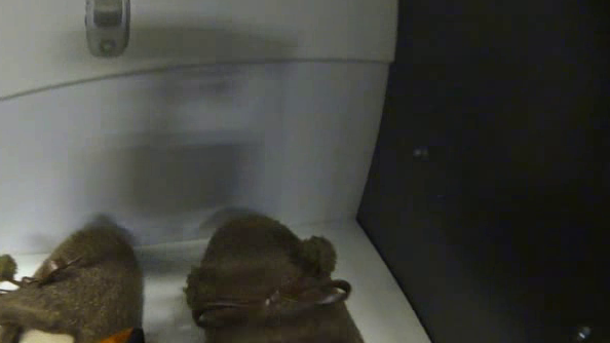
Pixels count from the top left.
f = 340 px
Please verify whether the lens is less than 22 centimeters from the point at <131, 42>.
yes
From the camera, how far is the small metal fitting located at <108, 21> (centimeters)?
The z-distance from the camera to the small metal fitting located at <108, 21> is 14.1 centimeters.
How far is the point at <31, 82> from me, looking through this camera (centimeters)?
The point at <31, 82> sits 14.1 centimeters from the camera.
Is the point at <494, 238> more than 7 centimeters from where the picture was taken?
yes
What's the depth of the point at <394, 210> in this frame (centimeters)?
From where the picture was taken, the point at <394, 210> is about 23.3 centimeters away.
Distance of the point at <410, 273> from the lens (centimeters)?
Measured from the camera, the point at <410, 273> is 21.7 centimeters away.
